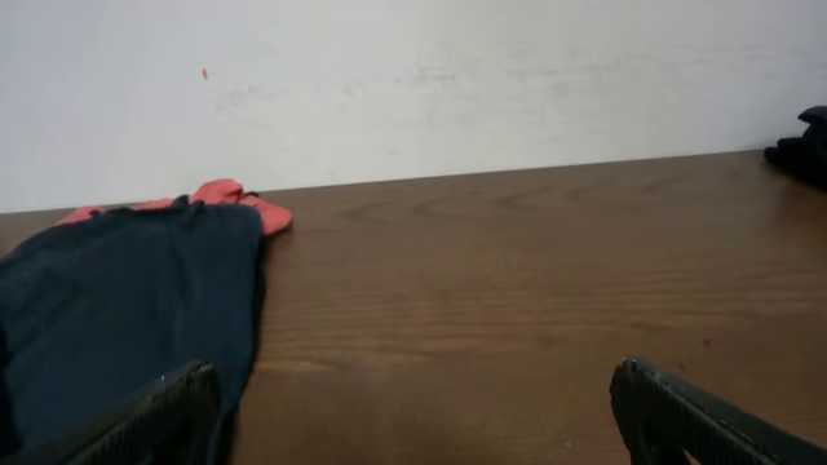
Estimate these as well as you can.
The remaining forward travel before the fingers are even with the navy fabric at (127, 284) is 235 millimeters.
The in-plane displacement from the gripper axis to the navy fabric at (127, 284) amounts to 253 millimeters left and 128 millimeters down.
